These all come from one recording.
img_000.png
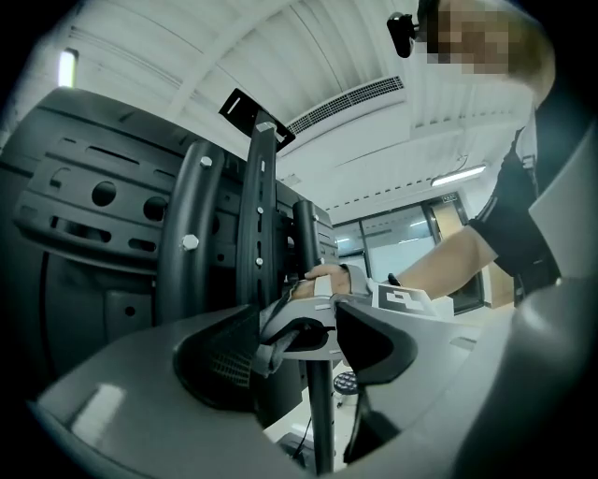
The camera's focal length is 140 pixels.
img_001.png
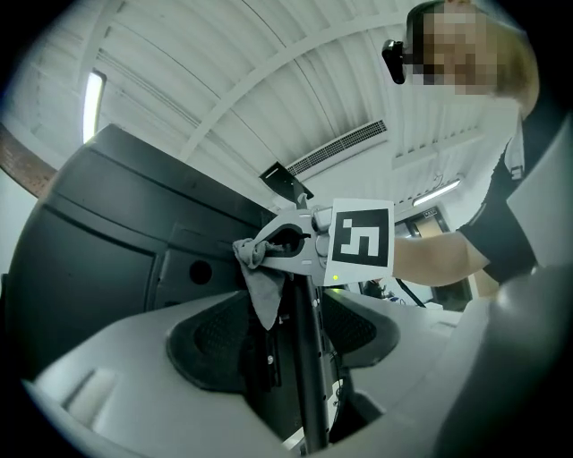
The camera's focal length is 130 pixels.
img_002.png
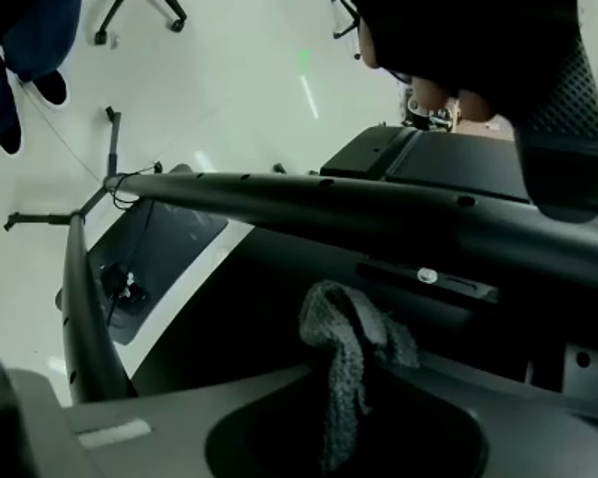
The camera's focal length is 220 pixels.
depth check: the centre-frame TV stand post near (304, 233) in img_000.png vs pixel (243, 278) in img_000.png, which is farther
Of the centre-frame TV stand post near (304, 233) in img_000.png and pixel (243, 278) in img_000.png, the one farther from the camera is the centre-frame TV stand post near (304, 233) in img_000.png.

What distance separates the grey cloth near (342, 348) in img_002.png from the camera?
The distance between the camera and the grey cloth near (342, 348) in img_002.png comes out to 8.8 cm.

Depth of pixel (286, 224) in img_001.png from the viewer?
The depth of pixel (286, 224) in img_001.png is 19.4 cm.

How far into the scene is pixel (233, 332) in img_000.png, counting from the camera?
The z-distance from the camera to pixel (233, 332) in img_000.png is 6.3 cm.

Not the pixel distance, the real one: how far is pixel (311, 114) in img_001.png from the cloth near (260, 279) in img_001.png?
The direct distance between pixel (311, 114) in img_001.png and the cloth near (260, 279) in img_001.png works out to 155.7 cm.

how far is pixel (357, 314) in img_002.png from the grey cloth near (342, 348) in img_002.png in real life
The distance separating the grey cloth near (342, 348) in img_002.png and pixel (357, 314) in img_002.png is roughly 1.7 cm.

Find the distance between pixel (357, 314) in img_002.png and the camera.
Looking through the camera, pixel (357, 314) in img_002.png is about 9.6 cm away.

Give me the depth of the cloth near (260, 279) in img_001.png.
The camera is separated from the cloth near (260, 279) in img_001.png by 20.2 cm.

